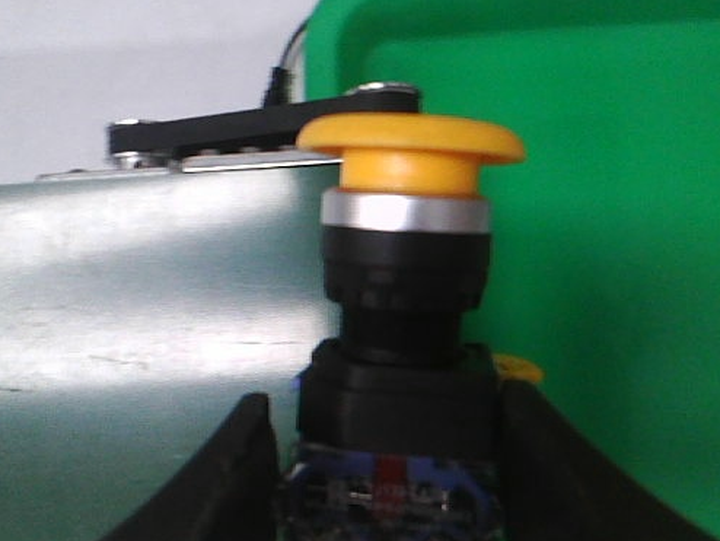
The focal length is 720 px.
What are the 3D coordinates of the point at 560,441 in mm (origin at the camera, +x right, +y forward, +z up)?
(26, 92, -22)

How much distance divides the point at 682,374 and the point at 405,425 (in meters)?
0.23

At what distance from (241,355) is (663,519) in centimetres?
13.1

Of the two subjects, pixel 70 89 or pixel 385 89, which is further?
pixel 70 89

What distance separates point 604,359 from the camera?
0.968 feet

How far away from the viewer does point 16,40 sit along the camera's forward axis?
1.047ft

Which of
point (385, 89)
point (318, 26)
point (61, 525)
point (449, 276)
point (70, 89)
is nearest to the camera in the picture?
point (449, 276)

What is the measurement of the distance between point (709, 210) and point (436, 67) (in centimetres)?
13.1

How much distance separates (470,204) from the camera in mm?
106

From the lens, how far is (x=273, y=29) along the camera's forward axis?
0.32 m

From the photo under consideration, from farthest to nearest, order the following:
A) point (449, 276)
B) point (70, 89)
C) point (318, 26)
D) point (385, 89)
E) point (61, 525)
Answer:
point (70, 89) → point (318, 26) → point (385, 89) → point (61, 525) → point (449, 276)

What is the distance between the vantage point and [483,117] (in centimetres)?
30.7

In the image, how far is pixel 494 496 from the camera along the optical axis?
0.11 metres

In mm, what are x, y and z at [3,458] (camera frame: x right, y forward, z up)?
(-91, 189, -48)

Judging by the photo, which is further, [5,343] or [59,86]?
[59,86]

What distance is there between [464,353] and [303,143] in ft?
0.14

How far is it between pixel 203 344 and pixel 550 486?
0.12 metres

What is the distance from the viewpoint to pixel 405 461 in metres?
0.11

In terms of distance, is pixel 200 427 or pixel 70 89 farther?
pixel 70 89

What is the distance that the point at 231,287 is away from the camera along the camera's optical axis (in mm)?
192

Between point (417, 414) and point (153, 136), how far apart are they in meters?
0.18

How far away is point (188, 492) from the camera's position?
3.34 inches

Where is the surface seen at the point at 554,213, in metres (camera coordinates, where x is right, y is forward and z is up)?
(0.083, 0.303, 0.024)
